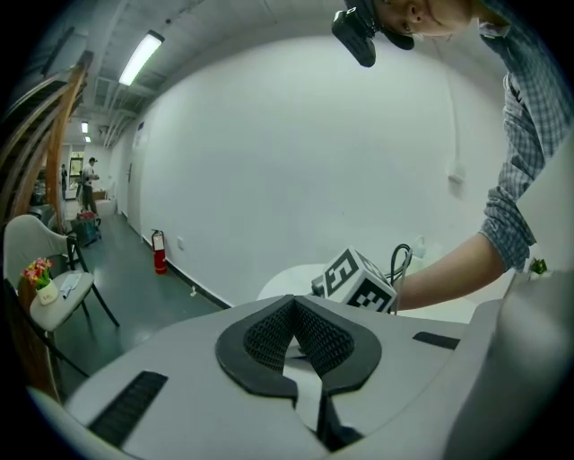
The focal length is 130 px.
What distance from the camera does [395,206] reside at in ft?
1.672

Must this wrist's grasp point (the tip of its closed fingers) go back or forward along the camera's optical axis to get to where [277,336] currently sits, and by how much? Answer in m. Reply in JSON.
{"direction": "back", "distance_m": 0.028}

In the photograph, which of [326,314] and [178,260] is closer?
[326,314]

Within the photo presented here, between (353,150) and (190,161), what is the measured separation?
1.114 meters

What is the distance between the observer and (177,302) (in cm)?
87.4

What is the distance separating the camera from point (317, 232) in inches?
25.30

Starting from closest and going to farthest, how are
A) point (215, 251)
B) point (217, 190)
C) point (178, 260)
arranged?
point (217, 190) → point (215, 251) → point (178, 260)

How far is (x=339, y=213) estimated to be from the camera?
59.7 centimetres

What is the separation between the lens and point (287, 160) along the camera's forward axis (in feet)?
2.066

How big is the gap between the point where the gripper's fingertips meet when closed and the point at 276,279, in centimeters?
29.6

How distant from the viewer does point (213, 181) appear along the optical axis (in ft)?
2.603

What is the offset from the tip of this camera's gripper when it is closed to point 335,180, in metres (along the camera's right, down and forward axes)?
(0.197, -0.272, 0.467)

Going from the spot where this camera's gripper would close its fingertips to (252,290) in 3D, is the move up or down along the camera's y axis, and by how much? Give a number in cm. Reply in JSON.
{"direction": "down", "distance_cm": 35.6}

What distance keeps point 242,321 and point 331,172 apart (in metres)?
0.632

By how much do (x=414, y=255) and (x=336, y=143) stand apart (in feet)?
1.978

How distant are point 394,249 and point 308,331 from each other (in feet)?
2.132

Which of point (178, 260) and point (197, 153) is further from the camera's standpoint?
point (178, 260)

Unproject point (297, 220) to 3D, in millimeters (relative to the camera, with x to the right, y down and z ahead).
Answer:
(34, -39, 665)

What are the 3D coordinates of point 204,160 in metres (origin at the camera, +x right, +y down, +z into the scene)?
(-0.595, -0.475, 0.797)

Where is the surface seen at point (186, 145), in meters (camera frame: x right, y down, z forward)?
(-0.856, -0.685, 0.848)

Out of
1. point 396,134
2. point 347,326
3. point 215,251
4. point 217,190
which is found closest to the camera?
point 347,326

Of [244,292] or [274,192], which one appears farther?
[244,292]

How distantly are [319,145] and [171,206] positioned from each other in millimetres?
1307

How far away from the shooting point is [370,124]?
0.478 metres

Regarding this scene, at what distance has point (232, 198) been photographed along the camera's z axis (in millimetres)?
764

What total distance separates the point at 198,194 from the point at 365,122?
1.101m

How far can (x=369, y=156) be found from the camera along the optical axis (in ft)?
1.681
